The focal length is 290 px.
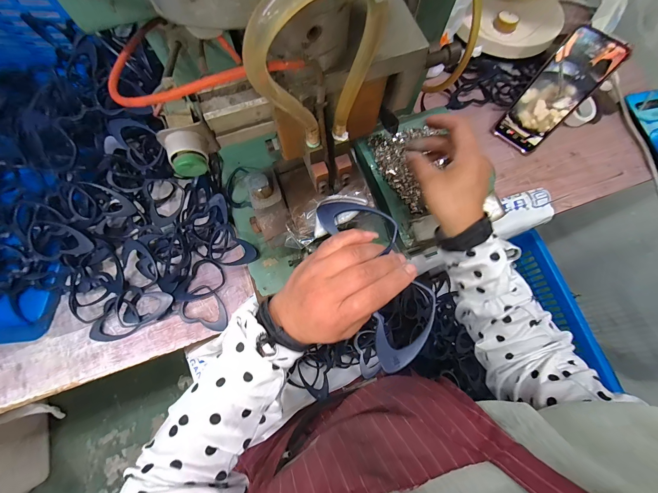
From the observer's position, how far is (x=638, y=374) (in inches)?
37.30

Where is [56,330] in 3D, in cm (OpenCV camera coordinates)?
(-39.9, 12.2, 42.4)

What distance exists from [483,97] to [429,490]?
59.1 cm

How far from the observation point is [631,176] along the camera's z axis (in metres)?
0.495

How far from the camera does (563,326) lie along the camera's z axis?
788 millimetres

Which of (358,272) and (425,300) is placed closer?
(358,272)

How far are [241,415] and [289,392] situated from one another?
242 millimetres

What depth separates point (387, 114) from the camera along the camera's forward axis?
35.2 cm

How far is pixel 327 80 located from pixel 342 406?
0.354m

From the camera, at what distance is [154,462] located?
243 mm

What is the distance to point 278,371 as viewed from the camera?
26.5 cm

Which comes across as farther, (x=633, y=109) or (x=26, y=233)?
(x=633, y=109)

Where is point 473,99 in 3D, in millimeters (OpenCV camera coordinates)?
(263, -267, 524)

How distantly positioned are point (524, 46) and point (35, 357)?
0.900 m

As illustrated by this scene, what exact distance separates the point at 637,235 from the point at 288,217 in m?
0.982

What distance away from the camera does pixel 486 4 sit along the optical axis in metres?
0.488

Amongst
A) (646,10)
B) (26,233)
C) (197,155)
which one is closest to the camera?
(197,155)

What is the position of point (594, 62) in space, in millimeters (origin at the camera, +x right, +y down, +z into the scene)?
(365, -252, 397)

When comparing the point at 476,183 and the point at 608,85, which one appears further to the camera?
the point at 608,85

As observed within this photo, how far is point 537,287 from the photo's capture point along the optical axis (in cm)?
83.2

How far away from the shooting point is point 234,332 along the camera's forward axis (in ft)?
0.900

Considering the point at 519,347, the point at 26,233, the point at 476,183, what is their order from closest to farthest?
the point at 476,183 < the point at 519,347 < the point at 26,233

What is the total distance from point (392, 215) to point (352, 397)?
24.0 centimetres
